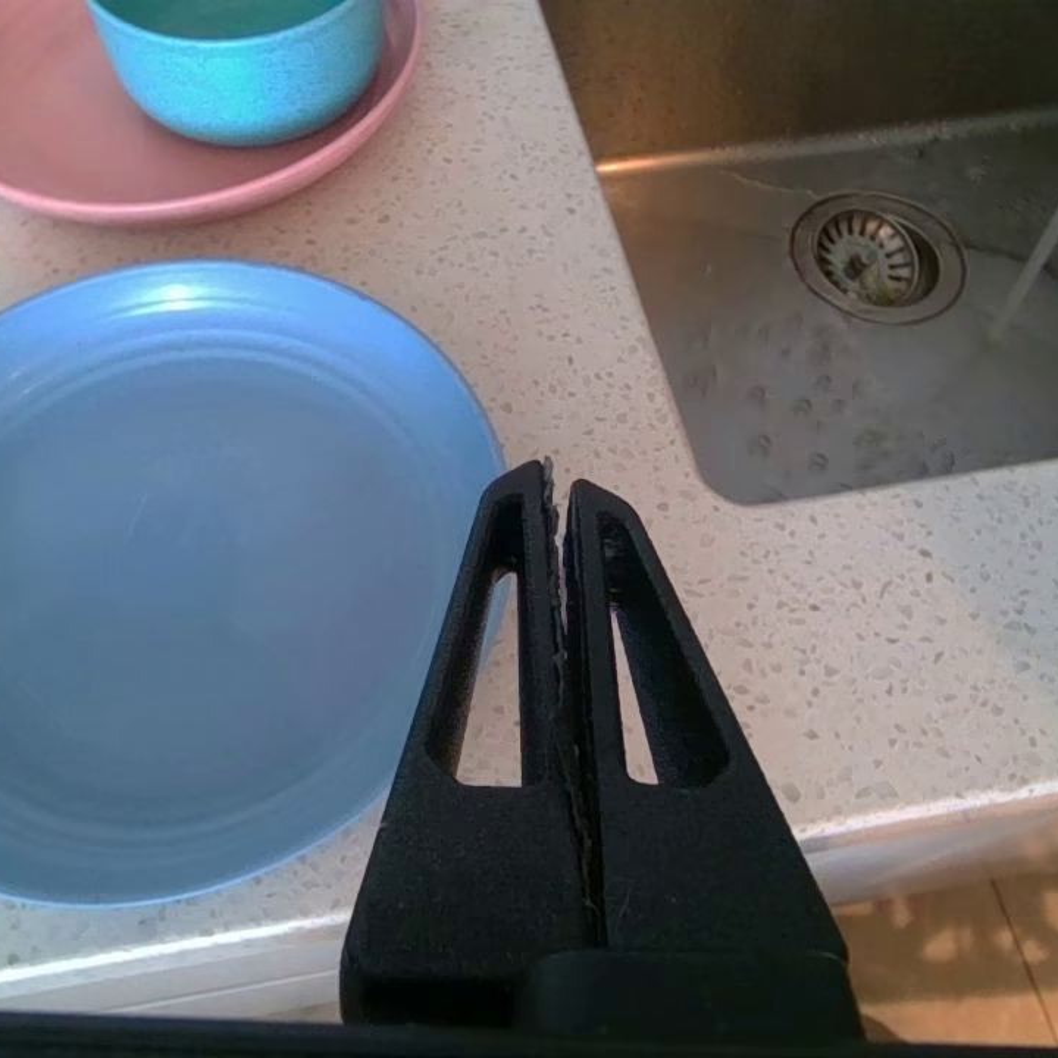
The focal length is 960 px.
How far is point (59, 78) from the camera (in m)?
0.400
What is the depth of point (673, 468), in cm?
31.6
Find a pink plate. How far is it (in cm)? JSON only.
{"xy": [31, 119], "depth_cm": 38.7}
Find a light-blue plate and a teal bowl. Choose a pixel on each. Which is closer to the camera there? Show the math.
Light-blue plate: pixel (135, 538), depth ≈ 30.0 cm
Teal bowl: pixel (247, 71), depth ≈ 33.7 cm
Depths: 30.0 < 33.7
Closer: light-blue plate
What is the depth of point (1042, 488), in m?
0.310
